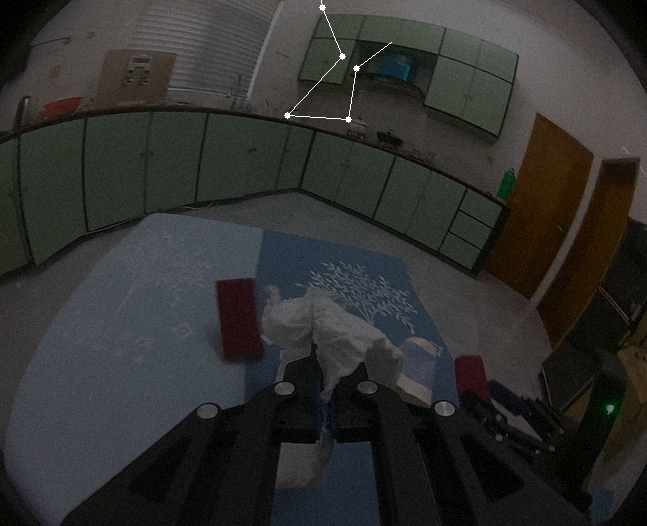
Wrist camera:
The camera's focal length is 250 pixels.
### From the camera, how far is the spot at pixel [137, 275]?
0.28 m or so.

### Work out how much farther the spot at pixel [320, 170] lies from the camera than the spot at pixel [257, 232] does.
It's 1.99 m farther away.

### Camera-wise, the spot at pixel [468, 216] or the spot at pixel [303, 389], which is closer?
The spot at pixel [303, 389].

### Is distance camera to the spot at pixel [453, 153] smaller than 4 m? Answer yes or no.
yes

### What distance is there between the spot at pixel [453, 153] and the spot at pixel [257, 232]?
~2.58 m

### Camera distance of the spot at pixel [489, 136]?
Its depth is about 1.69 m.

